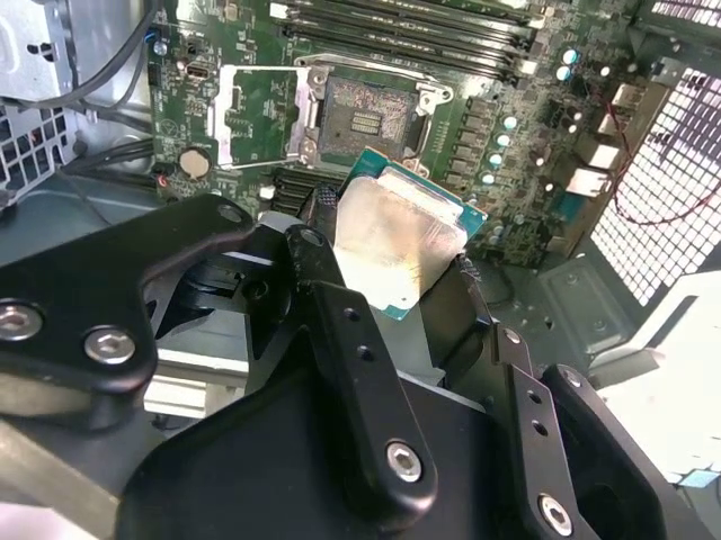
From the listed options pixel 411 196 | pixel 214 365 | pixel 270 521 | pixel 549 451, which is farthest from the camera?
pixel 214 365

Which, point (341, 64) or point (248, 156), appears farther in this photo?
point (248, 156)

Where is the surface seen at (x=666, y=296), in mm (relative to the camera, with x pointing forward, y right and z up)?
(214, 149, -14)

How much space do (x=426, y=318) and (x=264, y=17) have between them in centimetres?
21.7

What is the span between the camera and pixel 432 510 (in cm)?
6.4

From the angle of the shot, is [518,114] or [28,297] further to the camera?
[518,114]

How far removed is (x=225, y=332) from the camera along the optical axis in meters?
0.239

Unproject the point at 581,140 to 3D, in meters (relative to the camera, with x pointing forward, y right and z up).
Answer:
(0.295, 0.149, 0.085)

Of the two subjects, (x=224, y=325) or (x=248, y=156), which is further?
(x=248, y=156)

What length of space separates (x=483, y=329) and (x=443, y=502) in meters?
0.063

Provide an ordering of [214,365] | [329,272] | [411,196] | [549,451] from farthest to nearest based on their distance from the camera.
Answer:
[214,365]
[411,196]
[329,272]
[549,451]

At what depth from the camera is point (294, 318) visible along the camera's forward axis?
0.093m

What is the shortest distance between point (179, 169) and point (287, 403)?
292 mm

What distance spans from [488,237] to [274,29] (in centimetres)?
21.0

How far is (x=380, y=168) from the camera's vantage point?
0.437 ft

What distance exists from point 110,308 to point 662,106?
300 millimetres

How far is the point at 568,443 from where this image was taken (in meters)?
0.101

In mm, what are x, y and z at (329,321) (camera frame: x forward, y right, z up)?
(81, -5, -10)

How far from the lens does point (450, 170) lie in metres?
0.316

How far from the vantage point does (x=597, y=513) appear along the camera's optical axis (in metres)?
0.088

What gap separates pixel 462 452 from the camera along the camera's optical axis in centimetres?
7.7

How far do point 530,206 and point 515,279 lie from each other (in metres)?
0.057

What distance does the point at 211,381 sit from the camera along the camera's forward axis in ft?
0.753
